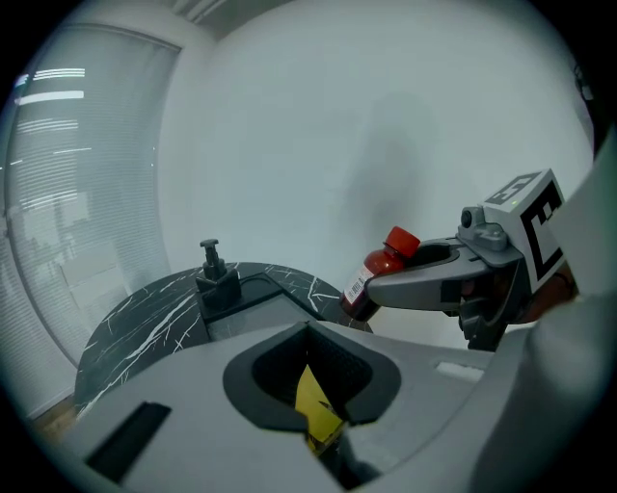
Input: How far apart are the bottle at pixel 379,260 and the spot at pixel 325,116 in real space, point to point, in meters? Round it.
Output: 0.67
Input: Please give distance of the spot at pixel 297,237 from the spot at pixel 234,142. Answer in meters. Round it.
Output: 0.65
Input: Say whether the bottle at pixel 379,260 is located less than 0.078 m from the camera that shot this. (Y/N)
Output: N
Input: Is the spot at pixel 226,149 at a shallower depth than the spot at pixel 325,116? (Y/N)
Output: N
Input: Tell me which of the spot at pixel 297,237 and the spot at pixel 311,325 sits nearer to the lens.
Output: spot at pixel 311,325
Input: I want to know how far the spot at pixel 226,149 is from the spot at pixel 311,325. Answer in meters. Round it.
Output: 0.99
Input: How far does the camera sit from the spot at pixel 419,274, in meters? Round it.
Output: 0.09
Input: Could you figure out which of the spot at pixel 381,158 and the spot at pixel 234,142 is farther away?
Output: spot at pixel 234,142
